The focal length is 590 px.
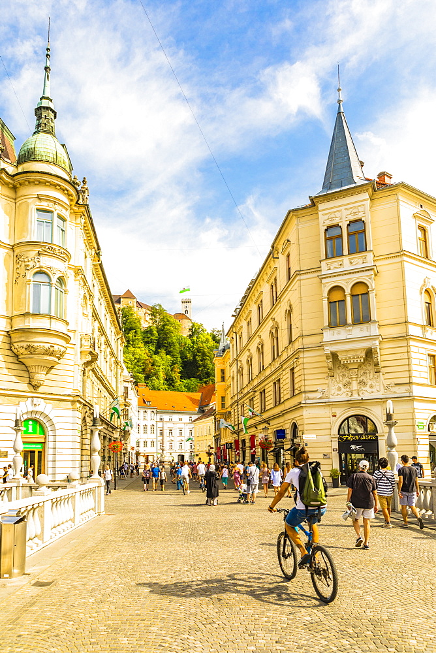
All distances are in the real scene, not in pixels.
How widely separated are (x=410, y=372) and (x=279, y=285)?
493 inches

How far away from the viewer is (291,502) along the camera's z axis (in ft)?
74.6

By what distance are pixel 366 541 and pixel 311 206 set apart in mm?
25206

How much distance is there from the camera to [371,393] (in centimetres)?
3038

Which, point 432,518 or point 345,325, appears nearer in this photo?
point 432,518

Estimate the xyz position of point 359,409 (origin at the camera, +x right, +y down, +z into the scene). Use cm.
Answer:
(727, 425, 3058)

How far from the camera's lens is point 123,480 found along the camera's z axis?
54875mm

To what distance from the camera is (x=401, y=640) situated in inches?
228

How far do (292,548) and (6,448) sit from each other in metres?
23.2

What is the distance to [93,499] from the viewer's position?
19.0m

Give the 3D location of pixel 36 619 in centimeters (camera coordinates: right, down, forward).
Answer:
(-205, 330, 670)

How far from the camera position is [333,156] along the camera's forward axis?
35562mm

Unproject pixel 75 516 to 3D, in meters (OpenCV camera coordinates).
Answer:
(-3.69, 4.90, 15.38)

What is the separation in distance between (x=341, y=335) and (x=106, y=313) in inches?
1127

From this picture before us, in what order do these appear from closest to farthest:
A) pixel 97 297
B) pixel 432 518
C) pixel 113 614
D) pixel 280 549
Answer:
pixel 113 614, pixel 280 549, pixel 432 518, pixel 97 297

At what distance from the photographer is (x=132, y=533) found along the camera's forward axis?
46.9 ft

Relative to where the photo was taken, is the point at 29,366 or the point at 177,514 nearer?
the point at 177,514

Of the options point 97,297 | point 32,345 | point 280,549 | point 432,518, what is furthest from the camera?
point 97,297

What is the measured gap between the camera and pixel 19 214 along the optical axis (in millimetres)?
30250

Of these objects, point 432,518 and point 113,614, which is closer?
point 113,614

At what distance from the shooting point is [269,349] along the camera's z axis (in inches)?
1716

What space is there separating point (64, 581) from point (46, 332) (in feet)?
71.2

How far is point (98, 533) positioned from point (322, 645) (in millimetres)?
9755
